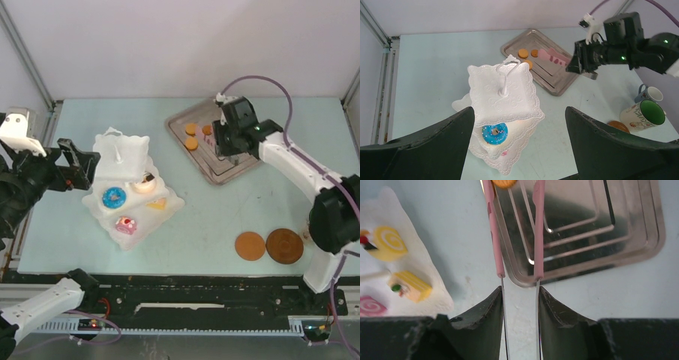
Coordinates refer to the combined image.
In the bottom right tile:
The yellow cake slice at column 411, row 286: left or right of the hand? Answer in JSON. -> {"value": "left"}
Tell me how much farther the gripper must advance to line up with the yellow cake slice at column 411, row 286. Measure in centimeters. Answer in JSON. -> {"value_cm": 8}
